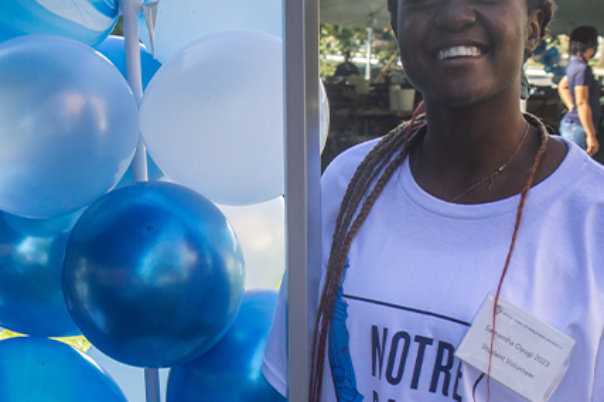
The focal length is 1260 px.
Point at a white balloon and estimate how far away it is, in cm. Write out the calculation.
Pixel: (219, 118)
Edge pixels: (217, 33), (224, 203)
Apparent span = sqrt((224 - 217)^2 + (203 - 33)^2) = 170 px
Real span ≈ 21.6 cm
Depth = focal length * real span / apparent span = 1260 * 21.6 / 170 = 160.1 cm
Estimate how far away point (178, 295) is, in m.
1.54
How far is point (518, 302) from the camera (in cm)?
125.6
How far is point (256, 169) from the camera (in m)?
1.64
